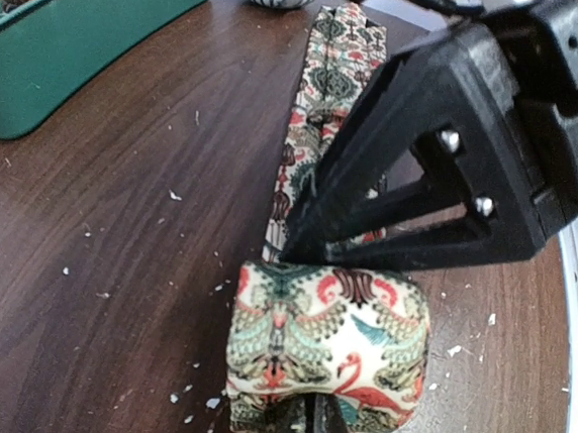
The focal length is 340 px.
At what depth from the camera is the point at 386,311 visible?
8.4 centimetres

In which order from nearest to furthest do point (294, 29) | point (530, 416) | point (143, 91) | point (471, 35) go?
point (471, 35), point (530, 416), point (143, 91), point (294, 29)

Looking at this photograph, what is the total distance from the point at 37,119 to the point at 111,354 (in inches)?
6.45

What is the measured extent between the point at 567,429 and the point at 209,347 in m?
0.196

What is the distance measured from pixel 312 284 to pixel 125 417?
94 millimetres

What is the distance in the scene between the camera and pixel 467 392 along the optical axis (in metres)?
0.128

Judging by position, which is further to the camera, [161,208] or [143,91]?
[143,91]

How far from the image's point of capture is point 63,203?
156 millimetres

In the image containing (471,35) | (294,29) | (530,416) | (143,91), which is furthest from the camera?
(294,29)

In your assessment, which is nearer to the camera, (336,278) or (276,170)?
(336,278)

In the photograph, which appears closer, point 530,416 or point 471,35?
point 471,35

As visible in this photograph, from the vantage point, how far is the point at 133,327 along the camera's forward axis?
0.128 meters

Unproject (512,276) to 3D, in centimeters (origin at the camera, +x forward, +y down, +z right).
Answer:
(17.1, 3.5, 13.4)

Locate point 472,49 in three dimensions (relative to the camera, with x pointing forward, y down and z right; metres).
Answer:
(0.062, -0.038, 0.040)

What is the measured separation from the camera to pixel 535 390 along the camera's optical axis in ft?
0.426

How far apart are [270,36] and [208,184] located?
7.41 inches

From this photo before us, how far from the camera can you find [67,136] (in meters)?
0.184

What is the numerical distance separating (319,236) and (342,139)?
34 mm

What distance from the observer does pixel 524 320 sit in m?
0.154

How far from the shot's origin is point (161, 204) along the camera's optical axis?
16.5 cm

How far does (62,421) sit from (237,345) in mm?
94

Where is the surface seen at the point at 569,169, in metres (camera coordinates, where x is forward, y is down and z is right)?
(0.059, -0.012, 0.064)

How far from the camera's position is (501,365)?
0.137m
